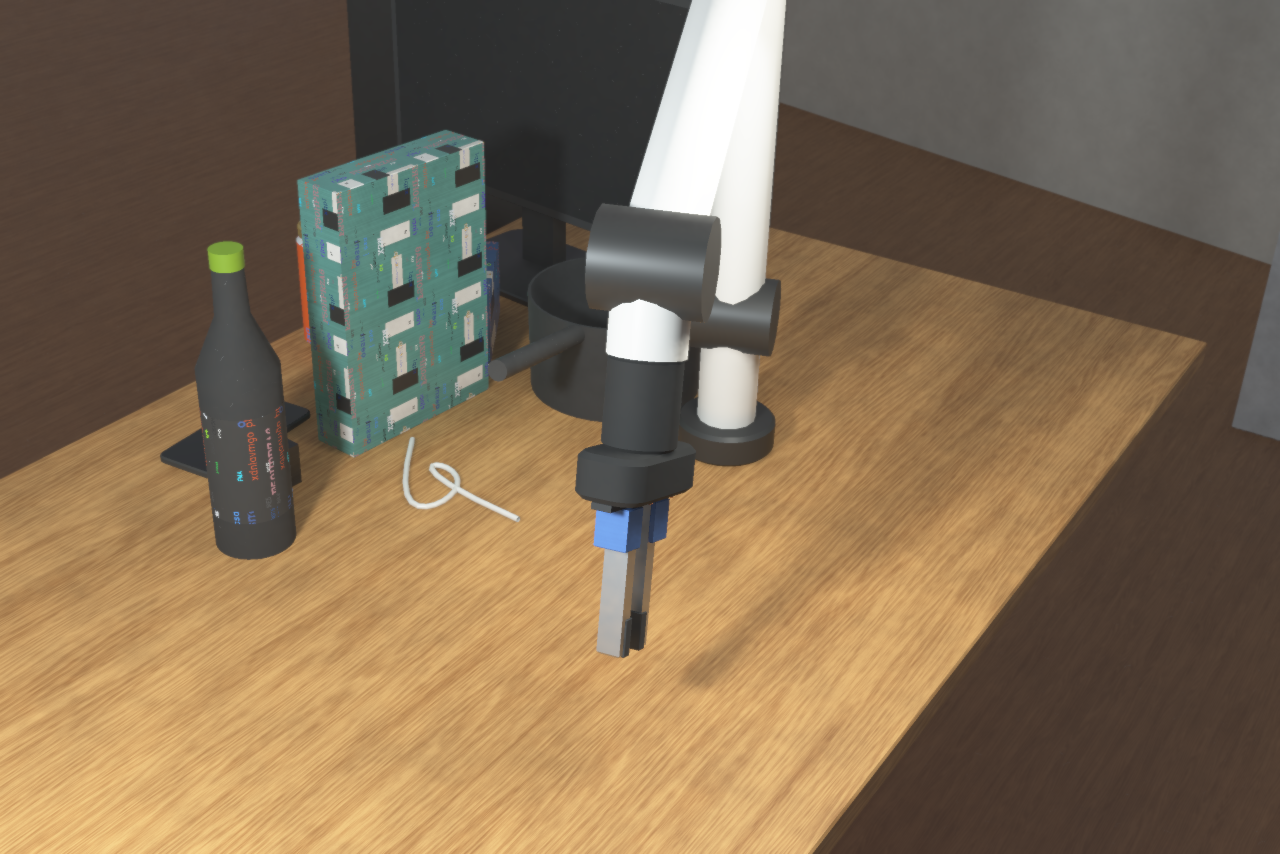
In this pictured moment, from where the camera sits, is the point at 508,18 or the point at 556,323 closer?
the point at 556,323

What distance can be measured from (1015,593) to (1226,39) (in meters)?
3.131

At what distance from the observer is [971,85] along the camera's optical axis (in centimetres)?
476.6

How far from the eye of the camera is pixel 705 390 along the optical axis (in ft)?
5.437

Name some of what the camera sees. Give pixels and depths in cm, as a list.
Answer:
- bottle [243, 420]: 141.8 cm

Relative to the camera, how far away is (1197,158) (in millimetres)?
4309

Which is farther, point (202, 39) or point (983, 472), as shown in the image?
point (202, 39)

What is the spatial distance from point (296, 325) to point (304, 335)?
75.66 inches

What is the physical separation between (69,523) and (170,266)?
8.606 ft

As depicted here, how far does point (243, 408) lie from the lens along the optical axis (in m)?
1.412

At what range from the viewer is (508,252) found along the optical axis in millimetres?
2116

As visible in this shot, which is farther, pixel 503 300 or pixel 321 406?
pixel 503 300

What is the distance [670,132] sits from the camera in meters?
1.225

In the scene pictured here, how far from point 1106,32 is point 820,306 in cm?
275.8

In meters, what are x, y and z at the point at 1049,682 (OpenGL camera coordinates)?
(0.689, -0.430, -2.660)

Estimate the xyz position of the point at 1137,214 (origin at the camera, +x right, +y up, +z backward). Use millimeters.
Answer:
(1415, 604, -4499)

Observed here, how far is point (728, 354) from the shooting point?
162.2 cm

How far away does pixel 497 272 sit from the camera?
1919mm
